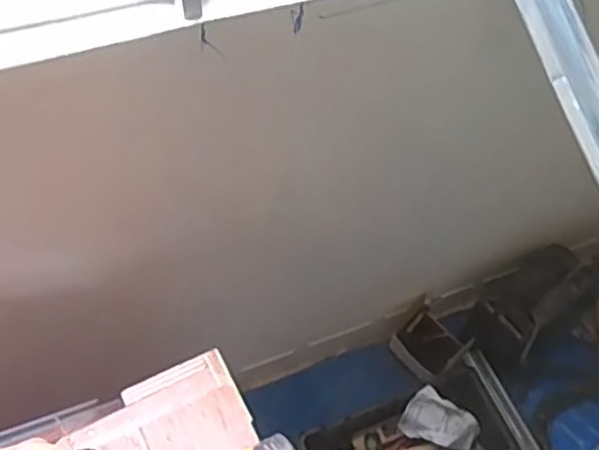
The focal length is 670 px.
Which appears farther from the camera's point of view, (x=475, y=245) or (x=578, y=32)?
(x=475, y=245)

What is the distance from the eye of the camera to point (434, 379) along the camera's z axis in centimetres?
141.7

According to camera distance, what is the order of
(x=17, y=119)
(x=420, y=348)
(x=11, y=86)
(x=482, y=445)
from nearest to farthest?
(x=11, y=86), (x=17, y=119), (x=482, y=445), (x=420, y=348)

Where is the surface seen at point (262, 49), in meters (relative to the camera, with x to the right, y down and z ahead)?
(-0.051, -0.241, 0.919)

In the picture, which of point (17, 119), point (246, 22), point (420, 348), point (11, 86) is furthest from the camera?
point (420, 348)

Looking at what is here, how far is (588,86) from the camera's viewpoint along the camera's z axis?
0.72 m

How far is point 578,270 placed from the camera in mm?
1387

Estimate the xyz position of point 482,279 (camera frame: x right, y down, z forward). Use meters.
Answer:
(0.422, 0.126, 1.531)

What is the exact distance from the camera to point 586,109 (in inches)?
28.49

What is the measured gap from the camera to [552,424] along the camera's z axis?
4.725ft

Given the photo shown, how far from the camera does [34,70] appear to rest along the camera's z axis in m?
0.69

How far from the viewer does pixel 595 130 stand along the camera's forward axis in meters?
0.72

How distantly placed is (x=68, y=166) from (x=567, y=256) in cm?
99.1

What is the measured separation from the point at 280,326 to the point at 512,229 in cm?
56.3

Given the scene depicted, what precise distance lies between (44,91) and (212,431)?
1.349 ft

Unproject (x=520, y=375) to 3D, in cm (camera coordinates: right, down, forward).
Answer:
(48.9, 33.3, 146.6)

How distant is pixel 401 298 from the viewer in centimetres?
146.8

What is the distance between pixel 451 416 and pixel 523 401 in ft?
0.66

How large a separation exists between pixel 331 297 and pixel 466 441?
0.40 meters

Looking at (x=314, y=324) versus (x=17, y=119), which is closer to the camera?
(x=17, y=119)

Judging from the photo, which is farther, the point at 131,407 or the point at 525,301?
the point at 525,301

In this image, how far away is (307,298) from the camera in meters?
1.38

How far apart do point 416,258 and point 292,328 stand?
1.006ft
